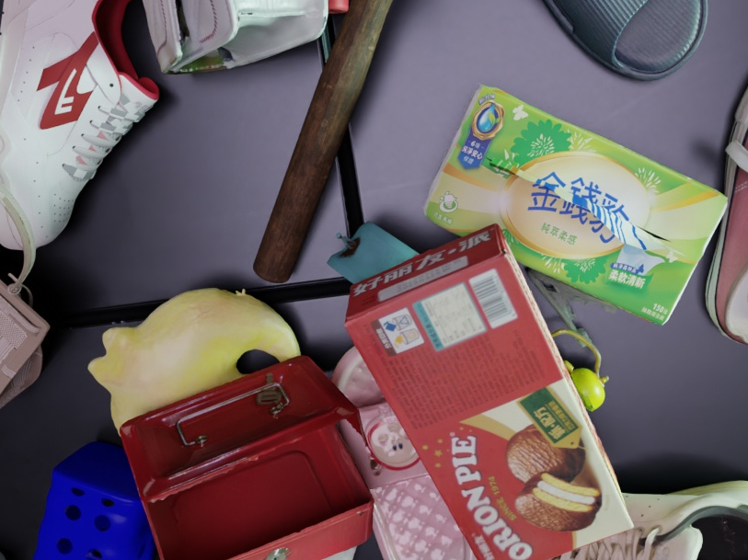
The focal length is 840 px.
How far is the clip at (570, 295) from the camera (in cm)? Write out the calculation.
Opposite edges: (526, 268), (617, 309)
Physical size ≈ 7.8 cm
Size in pixels = √((617 - 526)² + (309 - 268)²) = 100 px
Depth = focal length × physical size / size in pixels = 840 × 7.8 / 100 = 65.5 cm
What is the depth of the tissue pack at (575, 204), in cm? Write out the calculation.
Opposite edges: (448, 150), (697, 265)
Physical size ≈ 19.0 cm
Size in pixels = √((697 - 448)² + (265 - 150)²) = 274 px
Depth = focal length × physical size / size in pixels = 840 × 19.0 / 274 = 58.2 cm
